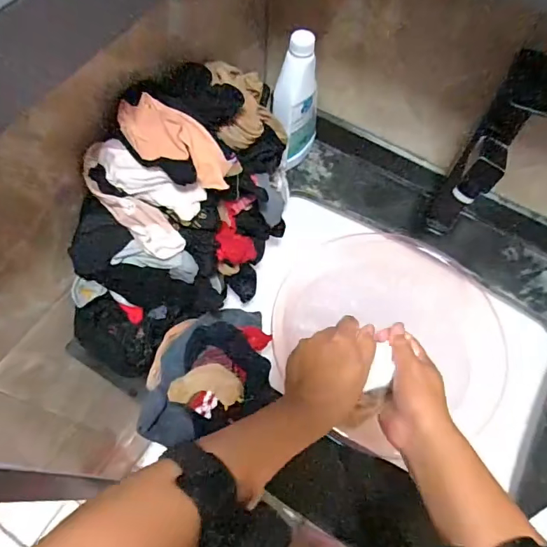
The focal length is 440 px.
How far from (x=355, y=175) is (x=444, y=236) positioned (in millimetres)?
173

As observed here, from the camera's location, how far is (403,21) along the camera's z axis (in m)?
0.572

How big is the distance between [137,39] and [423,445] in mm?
479

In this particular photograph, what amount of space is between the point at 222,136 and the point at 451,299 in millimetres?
404

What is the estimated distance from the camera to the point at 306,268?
697 mm

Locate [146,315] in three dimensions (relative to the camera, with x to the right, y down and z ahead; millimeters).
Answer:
(-150, 49, 523)

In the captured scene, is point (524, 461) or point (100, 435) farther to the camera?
point (100, 435)

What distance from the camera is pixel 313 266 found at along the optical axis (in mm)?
701

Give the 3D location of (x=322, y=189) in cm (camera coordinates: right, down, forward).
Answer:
(8.1, -13.8, 72.2)

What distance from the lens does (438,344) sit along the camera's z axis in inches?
25.57

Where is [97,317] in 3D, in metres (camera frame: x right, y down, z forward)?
(-0.211, 0.052, 0.529)

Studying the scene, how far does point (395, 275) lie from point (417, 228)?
0.080 meters

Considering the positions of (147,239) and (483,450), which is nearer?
(147,239)

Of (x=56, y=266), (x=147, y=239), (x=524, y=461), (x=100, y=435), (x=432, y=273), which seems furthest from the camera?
(x=100, y=435)

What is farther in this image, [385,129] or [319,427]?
[385,129]

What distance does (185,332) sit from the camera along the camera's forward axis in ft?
1.783

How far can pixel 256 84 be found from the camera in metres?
0.556

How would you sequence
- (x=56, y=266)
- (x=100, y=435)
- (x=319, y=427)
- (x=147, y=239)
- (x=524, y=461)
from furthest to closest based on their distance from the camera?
1. (x=100, y=435)
2. (x=524, y=461)
3. (x=56, y=266)
4. (x=147, y=239)
5. (x=319, y=427)

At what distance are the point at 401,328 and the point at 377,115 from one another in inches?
14.14

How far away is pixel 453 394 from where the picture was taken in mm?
625

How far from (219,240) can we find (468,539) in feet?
1.223

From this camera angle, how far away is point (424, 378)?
1.403 feet

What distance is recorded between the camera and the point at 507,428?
584 millimetres
